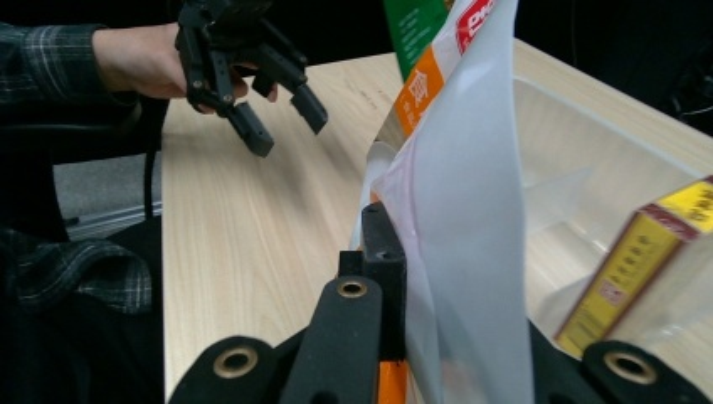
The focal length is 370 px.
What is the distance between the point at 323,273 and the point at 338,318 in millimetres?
228

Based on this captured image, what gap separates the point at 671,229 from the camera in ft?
0.52

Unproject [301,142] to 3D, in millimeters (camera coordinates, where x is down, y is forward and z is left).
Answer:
(-69, 422, 62)

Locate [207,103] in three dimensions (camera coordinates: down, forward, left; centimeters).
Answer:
(-7.4, 27.5, 11.2)

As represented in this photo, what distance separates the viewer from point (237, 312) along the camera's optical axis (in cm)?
26.4

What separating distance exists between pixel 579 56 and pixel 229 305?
1.61m

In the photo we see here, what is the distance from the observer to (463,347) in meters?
0.07

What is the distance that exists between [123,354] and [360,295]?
361 millimetres

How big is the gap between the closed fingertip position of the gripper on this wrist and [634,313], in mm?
167

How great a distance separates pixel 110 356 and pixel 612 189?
45.1 cm

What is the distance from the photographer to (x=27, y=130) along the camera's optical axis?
1.174ft

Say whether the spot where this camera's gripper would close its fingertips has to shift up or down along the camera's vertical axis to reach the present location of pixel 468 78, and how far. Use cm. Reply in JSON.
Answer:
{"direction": "up", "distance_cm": 2.8}

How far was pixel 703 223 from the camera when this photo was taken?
0.523 feet

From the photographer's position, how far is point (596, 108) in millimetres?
479

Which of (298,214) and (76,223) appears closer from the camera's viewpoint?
(298,214)

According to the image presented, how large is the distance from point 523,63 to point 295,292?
1.721 feet

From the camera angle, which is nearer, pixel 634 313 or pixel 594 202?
pixel 634 313

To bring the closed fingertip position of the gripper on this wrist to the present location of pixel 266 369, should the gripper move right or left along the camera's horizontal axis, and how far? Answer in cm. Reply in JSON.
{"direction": "left", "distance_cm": 2.3}

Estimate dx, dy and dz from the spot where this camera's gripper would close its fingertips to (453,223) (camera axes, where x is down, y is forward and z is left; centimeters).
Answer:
(-0.3, -4.5, -0.9)

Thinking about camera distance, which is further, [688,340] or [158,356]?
[158,356]

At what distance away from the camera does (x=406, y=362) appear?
0.08 m

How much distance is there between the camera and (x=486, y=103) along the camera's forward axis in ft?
0.20

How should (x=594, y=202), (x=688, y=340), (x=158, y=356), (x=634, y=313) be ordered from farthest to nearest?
(x=158, y=356), (x=594, y=202), (x=688, y=340), (x=634, y=313)

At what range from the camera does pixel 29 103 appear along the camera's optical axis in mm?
354

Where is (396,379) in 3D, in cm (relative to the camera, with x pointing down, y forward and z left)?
(4.2, 8.5, -0.9)

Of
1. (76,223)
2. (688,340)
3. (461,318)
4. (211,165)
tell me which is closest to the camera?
(461,318)

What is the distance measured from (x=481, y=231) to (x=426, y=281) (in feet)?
0.07
